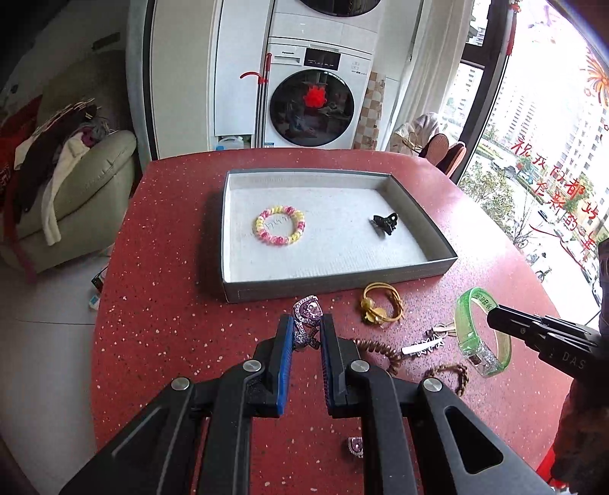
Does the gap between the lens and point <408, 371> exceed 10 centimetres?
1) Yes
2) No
1
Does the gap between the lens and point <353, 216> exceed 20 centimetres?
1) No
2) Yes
2
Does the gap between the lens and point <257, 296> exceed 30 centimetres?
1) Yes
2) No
2
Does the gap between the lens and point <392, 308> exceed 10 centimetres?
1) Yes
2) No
1
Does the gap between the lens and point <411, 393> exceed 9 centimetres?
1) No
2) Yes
1
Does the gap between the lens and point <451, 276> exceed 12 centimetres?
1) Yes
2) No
1
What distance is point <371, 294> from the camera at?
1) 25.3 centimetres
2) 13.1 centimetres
1
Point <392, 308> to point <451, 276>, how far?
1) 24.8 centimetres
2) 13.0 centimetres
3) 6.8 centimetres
2
